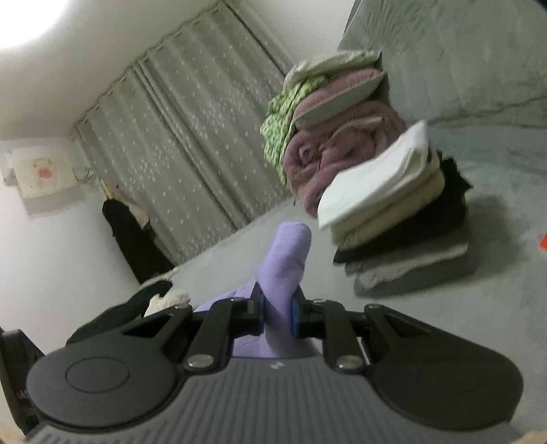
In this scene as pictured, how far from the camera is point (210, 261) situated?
1332 millimetres

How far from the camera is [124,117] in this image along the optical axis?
7.538 ft

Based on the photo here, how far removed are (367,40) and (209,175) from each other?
1.944 metres

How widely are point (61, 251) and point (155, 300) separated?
1786 mm

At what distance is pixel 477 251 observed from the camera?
0.974ft

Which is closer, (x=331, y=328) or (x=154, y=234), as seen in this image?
(x=331, y=328)

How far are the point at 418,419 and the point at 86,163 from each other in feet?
11.314

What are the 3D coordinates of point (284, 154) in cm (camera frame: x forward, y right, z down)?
(96.0, 3.5, -27.9)

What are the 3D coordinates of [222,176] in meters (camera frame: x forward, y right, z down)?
(2.465, -0.531, -0.500)

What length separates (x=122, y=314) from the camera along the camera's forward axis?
994 millimetres

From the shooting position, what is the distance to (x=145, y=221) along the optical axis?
99.91 inches

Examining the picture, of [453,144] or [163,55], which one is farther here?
[163,55]

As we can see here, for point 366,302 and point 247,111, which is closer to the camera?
point 366,302

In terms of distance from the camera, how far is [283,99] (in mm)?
1051

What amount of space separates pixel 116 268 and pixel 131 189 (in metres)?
0.896

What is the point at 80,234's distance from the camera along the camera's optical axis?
2033 millimetres

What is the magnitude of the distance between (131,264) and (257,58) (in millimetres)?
2550

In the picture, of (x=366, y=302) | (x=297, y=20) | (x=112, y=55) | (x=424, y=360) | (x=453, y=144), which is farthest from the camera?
(x=112, y=55)

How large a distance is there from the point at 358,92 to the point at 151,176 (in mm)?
2328

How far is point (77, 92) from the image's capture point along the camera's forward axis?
1858 mm

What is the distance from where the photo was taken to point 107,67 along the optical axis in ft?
6.208

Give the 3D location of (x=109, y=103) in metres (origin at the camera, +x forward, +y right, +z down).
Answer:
(2.250, -1.941, -1.437)

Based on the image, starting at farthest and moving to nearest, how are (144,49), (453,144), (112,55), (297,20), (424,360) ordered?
(144,49) > (112,55) > (297,20) > (453,144) > (424,360)
